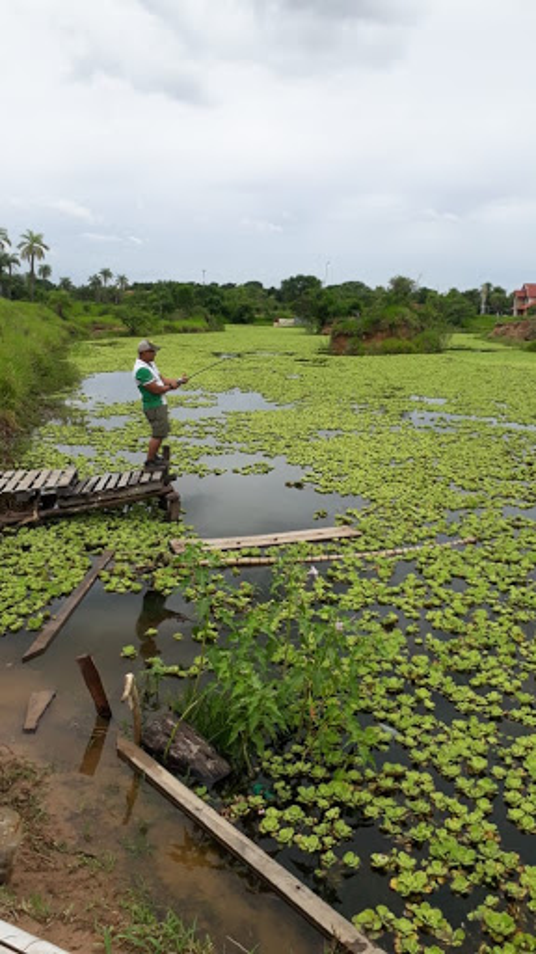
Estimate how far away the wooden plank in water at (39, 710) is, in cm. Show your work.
Edge pixels: (46, 689), (24, 732)
Physical size ~ 34.2 cm
Apparent size = sqrt((46 - 24)**2 + (732 - 689)**2) = 48 px
Focal length ~ 600 px
Distance = focal length * physical size / apparent size = 600 * 34.2 / 48 = 427.5 cm
